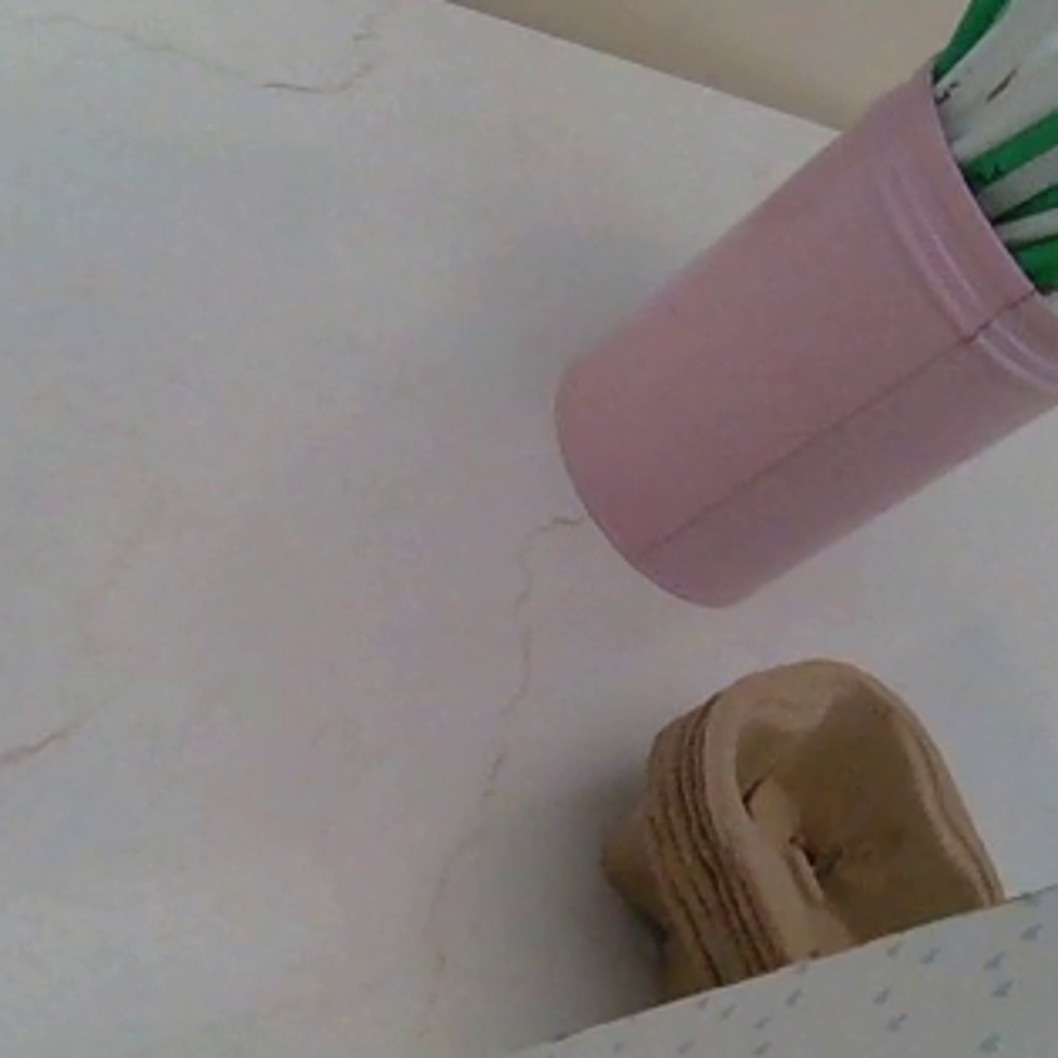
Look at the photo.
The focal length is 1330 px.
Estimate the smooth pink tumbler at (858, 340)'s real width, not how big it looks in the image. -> 9.7 centimeters.
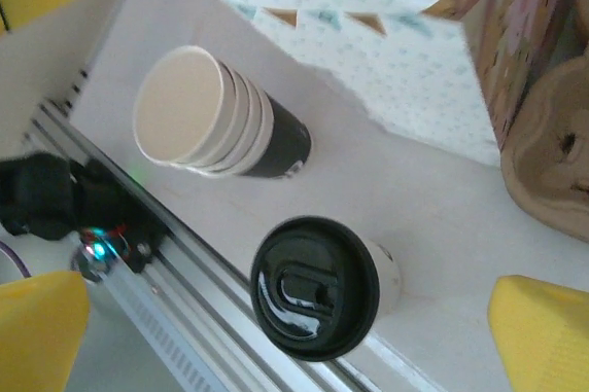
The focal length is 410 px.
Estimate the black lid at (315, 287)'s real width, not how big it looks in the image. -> 8.1 centimeters.
